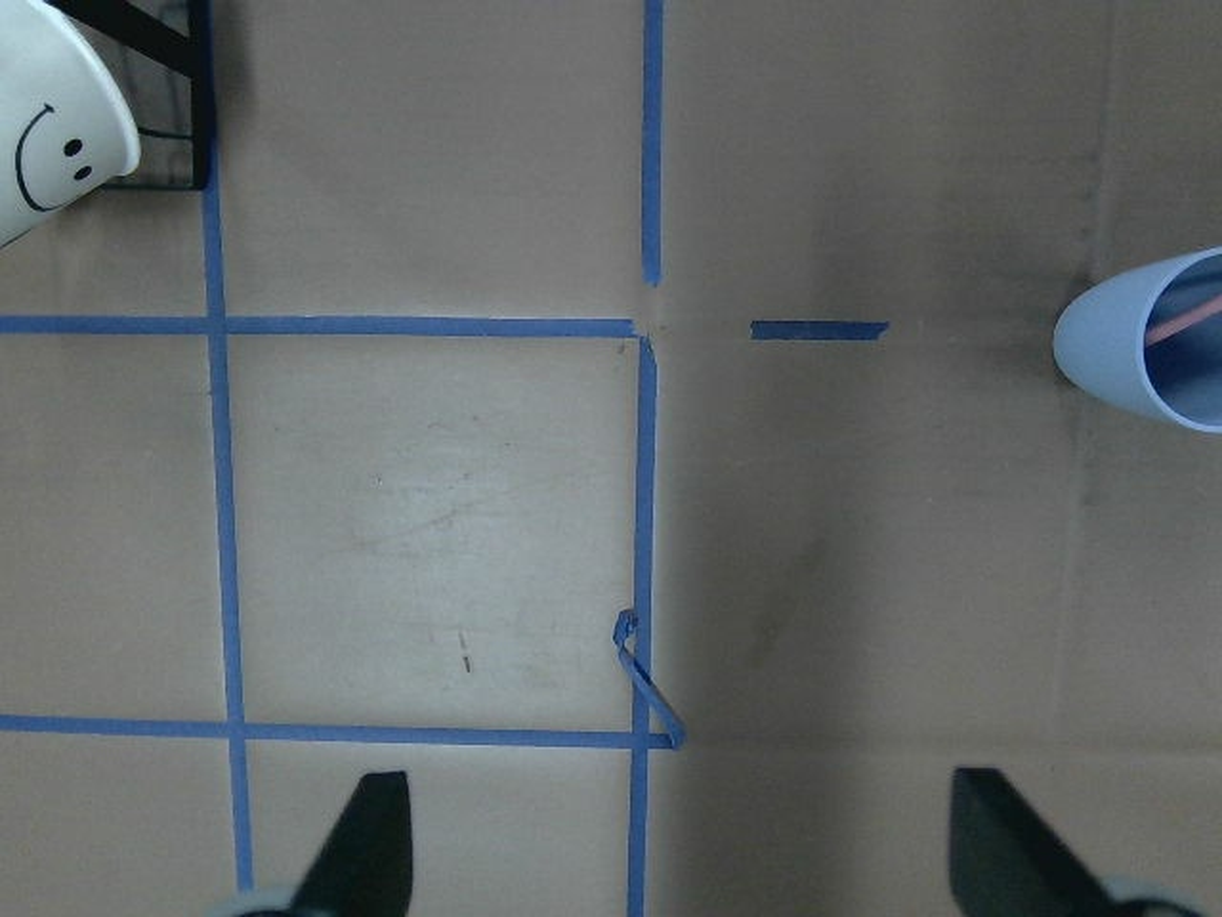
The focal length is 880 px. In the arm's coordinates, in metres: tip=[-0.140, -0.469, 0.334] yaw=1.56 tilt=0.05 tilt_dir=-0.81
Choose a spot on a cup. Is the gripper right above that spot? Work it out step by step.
Cup: at (1131, 314)
Spot straight below the gripper: (660, 480)
Gap right in the image ~ 0.201 m
Gap up in the image ~ 0.086 m
Image right, in the arm's axes = (cos(yaw), sin(yaw)) = (cos(1.56), sin(1.56)) = (0.011, 1.000)
Image up, in the arm's axes = (-sin(yaw), cos(yaw)) = (-1.000, 0.011)
Move = gap right * image right + gap up * image up = 0.201 * (0.011, 1.000) + 0.086 * (-1.000, 0.011) = (-0.084, 0.202) m
Target = tip + move = (-0.140, -0.469) + (-0.084, 0.202) = (-0.224, -0.267) m
Distance to move = sqrt((-0.084)**2 + 0.202**2) = 0.219 m
Lined up (within 0.02 m)? 0.219 >= 0.02, so no
